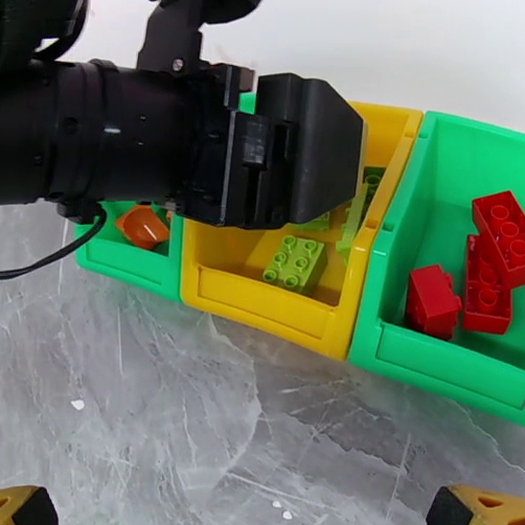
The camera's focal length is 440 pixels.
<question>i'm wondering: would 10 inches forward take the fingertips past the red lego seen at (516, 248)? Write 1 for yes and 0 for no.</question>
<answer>1</answer>
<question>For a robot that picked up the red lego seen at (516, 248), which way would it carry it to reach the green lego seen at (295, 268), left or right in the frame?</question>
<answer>left</answer>
